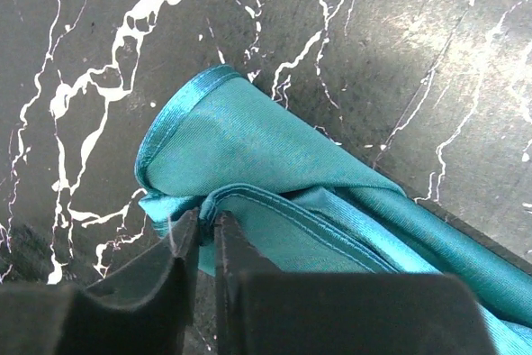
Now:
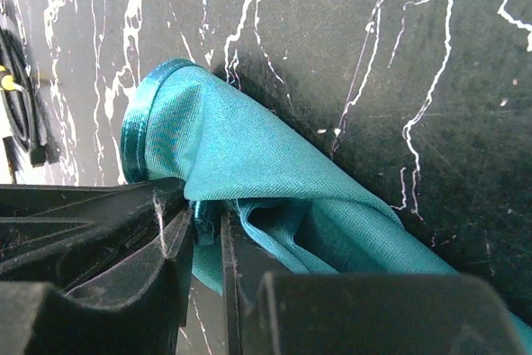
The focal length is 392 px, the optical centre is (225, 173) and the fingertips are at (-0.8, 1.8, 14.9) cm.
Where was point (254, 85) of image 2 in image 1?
[304, 105]
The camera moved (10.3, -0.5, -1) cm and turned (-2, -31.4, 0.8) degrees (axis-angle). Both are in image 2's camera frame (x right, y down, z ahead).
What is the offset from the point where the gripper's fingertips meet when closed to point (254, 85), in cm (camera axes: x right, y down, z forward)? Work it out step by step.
Same point in image 1: (304, 105)
Lens distortion: small
With the camera's turn undone = (304, 105) rotated by (2, 31.4, -0.8) degrees = (588, 62)
Shift in x = 588 - 254 = 334 px
Pixels from centre = 588 - 225 = 363 px
Depth = (focal length * move right - pixels from centre * move ahead) / shift = (392 * 10.3 - 363 * (-1)) / 334 = (4037.6 - (-363)) / 334 = 4400.6 / 334 = 13.2 cm
Right of the camera = (x - centre x) * depth / focal length = (254 - 225) * 13.2 / 392 = 1.0 cm
Down from the camera = (y - centre y) * depth / focal length = (85 - 173) * 13.2 / 392 = -3.0 cm
Offset = (right, down, depth) - fingertips = (1.0, -3.0, 13.2) - (-0.8, 1.8, 14.9) = (1.8, -4.8, -1.7) cm
Would the fingertips close on that exact spot? no
